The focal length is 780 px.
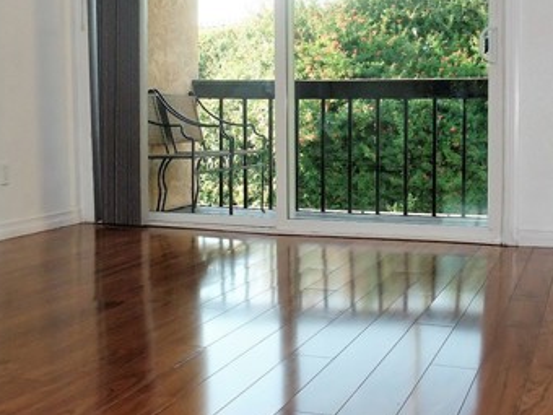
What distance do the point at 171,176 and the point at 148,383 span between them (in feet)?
9.32

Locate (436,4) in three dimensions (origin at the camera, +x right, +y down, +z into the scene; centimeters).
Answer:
(80, -102, 379)

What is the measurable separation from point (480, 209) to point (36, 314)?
2.23 m

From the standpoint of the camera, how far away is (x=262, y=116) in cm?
442

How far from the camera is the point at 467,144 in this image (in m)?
3.86

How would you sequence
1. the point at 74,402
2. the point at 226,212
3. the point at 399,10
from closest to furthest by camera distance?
the point at 74,402 < the point at 399,10 < the point at 226,212

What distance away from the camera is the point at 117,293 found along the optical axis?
2827mm

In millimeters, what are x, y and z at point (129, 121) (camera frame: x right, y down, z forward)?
(-811, -480, 4344)

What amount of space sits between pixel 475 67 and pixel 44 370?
8.54 feet

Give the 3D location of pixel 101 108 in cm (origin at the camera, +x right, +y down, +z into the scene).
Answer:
(-97, -56, 440)

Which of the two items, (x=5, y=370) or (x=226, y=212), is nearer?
(x=5, y=370)

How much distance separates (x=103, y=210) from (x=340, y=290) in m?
2.07

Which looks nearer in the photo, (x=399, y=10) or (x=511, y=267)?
(x=511, y=267)

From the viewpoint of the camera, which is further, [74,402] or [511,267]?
[511,267]

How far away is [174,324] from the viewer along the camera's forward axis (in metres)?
2.40

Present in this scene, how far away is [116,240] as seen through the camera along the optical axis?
3985 millimetres

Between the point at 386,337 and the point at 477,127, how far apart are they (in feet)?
6.24

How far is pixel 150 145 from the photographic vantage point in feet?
14.9

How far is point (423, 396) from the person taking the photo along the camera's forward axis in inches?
69.3

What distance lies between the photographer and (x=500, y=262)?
3270 mm

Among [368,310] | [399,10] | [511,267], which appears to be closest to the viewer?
[368,310]

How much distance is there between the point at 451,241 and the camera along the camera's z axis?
12.4ft

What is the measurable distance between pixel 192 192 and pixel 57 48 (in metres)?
1.11
